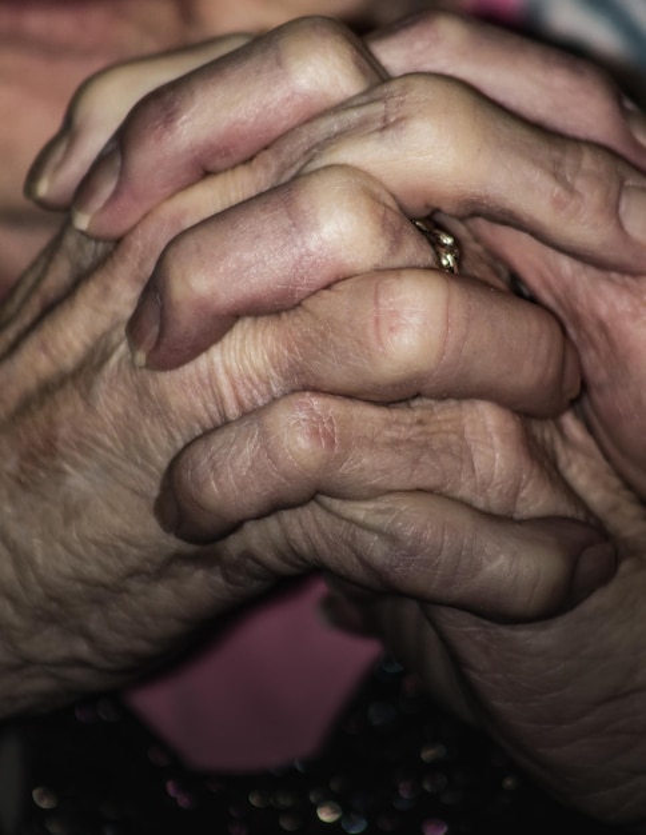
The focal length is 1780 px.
How far is the gold ring at column 441, row 244 from me, looking through this camera (mm)? No need to be exact. Reply in plain English.
It's roughly 291 millimeters from the lens.
